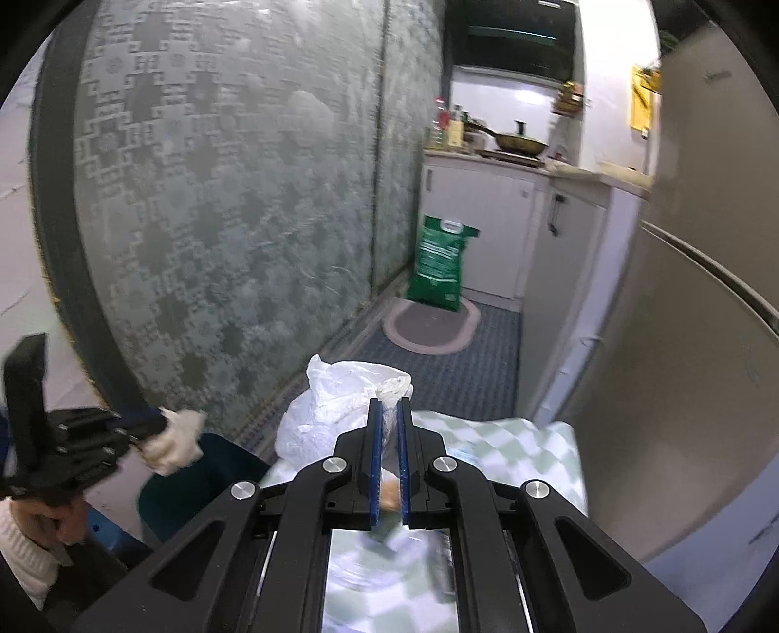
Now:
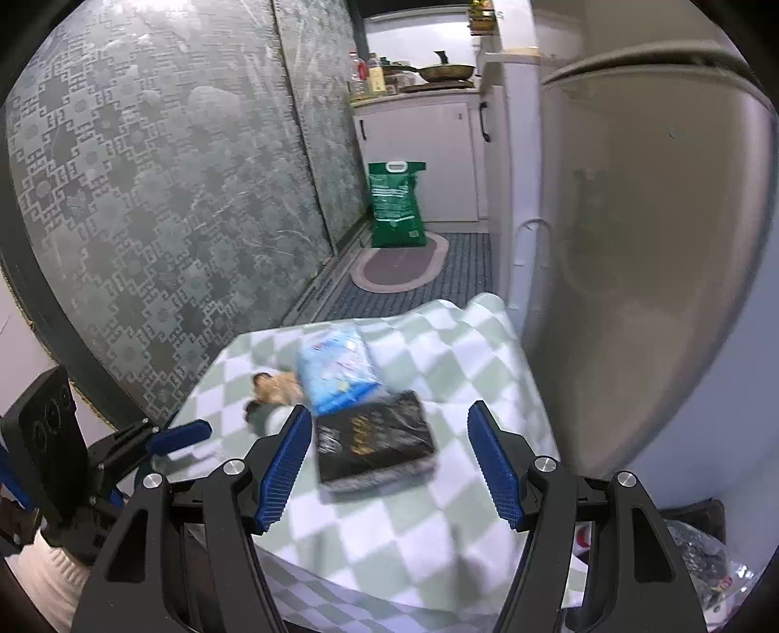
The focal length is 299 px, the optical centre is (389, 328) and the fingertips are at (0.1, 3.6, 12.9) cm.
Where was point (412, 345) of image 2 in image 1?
[512, 468]
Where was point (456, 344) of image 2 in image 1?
[546, 474]
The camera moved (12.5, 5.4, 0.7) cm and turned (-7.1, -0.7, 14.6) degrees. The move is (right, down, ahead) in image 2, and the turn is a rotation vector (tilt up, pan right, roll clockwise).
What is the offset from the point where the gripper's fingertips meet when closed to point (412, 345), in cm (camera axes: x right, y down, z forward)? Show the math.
In image 1: (512, 468)
Lens distortion: too large to triangulate
Estimated depth ≈ 24.1 cm
Right of the camera = (x - centre x) · depth / focal length = (412 - 389) · 24.1 / 299 = 1.9 cm
Down from the camera = (y - centre y) · depth / focal length = (345 - 328) · 24.1 / 299 = 1.4 cm
From the fingertips = (right, down, depth) - fingertips = (1.9, 1.4, 24.1) - (0.1, 3.6, 12.9) = (1.8, -2.2, 11.2) cm
Between the fingers? no
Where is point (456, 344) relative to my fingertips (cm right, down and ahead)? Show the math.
In image 1: (546, 474)
Lens distortion: too large to triangulate
Estimated depth ≈ 23.1 cm
Right of the camera = (x - centre x) · depth / focal length = (456 - 389) · 23.1 / 299 = 5.2 cm
Down from the camera = (y - centre y) · depth / focal length = (344 - 328) · 23.1 / 299 = 1.2 cm
From the fingertips = (right, down, depth) - fingertips = (5.2, 1.2, 23.1) - (0.1, 3.6, 12.9) = (5.1, -2.4, 10.2) cm
Between the fingers? no
